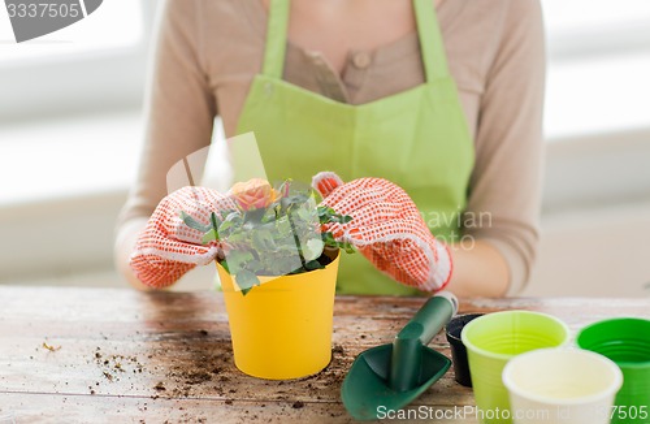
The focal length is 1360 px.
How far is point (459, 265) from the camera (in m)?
1.784
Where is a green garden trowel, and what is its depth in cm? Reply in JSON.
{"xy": [399, 364], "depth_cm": 137.4}
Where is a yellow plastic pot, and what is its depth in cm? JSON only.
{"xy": [282, 323], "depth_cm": 140.5}
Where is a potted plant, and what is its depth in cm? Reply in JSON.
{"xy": [276, 277], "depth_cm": 137.1}
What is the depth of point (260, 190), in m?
1.392
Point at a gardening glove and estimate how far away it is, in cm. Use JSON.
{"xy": [386, 229], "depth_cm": 144.3}
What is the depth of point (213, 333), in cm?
154.0
